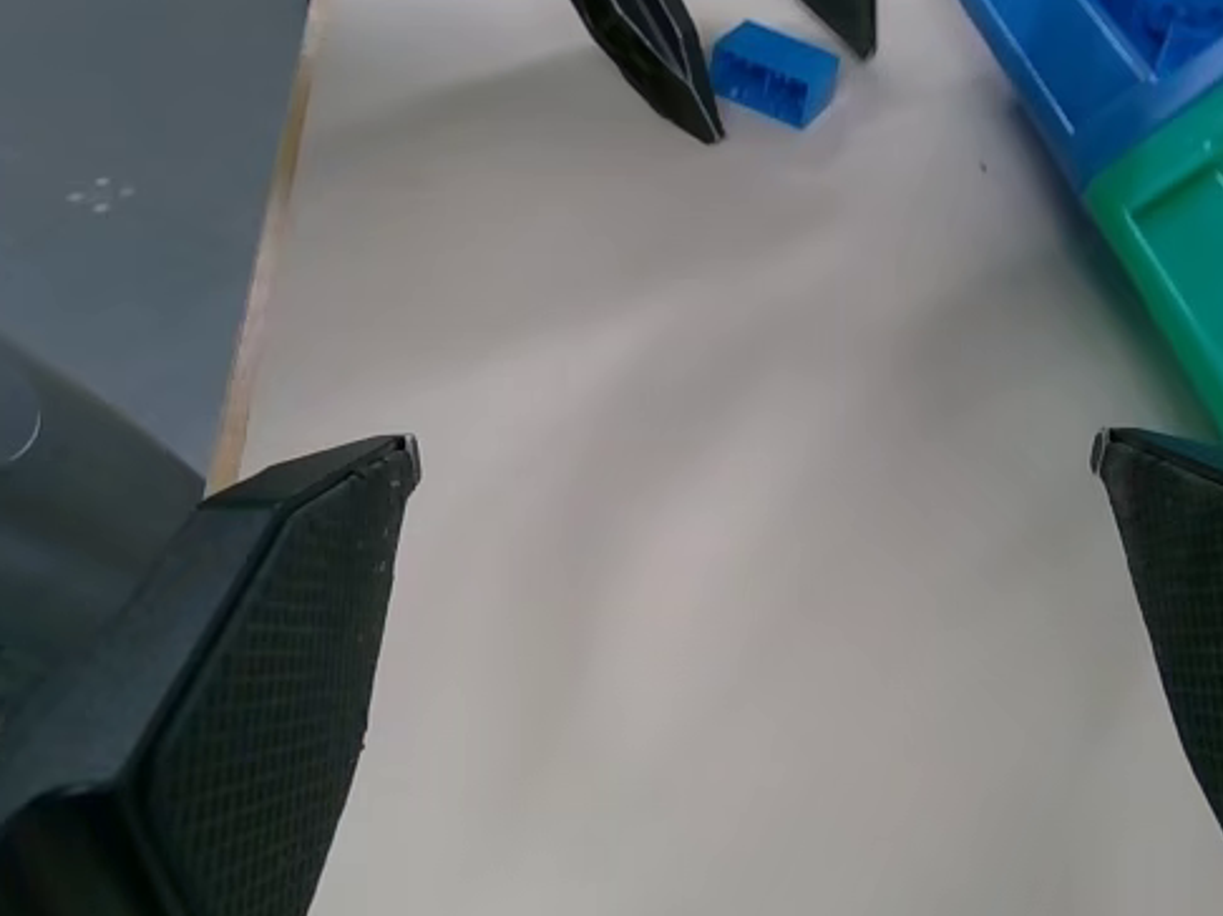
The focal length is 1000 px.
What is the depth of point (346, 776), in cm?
8.1
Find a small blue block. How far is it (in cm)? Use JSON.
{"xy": [766, 71], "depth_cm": 26.8}
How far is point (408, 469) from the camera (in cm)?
9.9
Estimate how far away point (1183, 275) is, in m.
0.197
